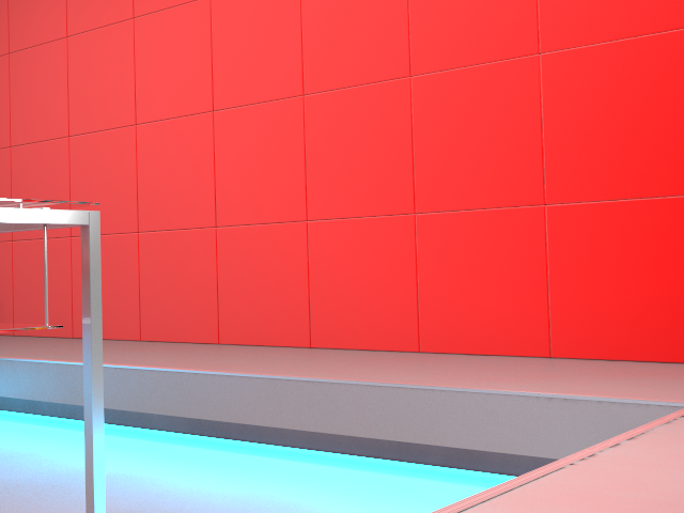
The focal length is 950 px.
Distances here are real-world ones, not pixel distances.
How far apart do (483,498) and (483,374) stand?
4.79 feet

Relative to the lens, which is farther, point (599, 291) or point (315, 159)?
point (315, 159)

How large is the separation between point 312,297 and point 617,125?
1.34 metres

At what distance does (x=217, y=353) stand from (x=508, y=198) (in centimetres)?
124

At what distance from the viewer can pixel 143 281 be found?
4314mm

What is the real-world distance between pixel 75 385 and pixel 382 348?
1.12m

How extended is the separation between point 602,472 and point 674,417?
540 mm

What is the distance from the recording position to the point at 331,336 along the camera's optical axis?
367 centimetres

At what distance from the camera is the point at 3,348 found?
13.3 feet

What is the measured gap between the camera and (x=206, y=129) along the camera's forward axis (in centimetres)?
407

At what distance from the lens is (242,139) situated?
155 inches

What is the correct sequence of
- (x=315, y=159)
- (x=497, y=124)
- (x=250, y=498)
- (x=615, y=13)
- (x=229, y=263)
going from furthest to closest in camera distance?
(x=229, y=263)
(x=315, y=159)
(x=497, y=124)
(x=615, y=13)
(x=250, y=498)

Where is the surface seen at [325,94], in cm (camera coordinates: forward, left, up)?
(368, 7, 63)

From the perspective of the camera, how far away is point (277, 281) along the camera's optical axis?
383 cm

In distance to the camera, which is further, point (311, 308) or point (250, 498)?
point (311, 308)

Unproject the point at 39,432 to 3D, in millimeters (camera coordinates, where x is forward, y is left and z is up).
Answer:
(3385, 1093, -635)

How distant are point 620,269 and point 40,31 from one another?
3230mm

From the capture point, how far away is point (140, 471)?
2.68 m

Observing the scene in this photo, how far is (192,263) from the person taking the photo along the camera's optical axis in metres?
4.12

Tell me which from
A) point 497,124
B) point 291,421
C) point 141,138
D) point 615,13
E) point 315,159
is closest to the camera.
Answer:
point 291,421

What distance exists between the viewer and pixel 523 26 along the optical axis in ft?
10.4

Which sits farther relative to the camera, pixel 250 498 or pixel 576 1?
pixel 576 1

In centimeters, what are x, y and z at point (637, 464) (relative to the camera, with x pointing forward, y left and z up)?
(149, -45, -32)
